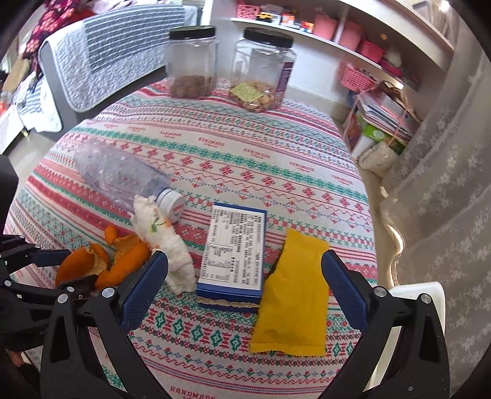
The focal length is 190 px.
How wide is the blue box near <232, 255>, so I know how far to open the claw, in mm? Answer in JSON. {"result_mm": 54}
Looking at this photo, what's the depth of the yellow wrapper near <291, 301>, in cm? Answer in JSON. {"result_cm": 15.1}
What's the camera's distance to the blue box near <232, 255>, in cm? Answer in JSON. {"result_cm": 16.3}
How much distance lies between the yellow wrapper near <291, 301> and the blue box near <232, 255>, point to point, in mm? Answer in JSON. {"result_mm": 70}
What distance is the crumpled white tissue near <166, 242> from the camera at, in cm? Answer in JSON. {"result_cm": 13.6}
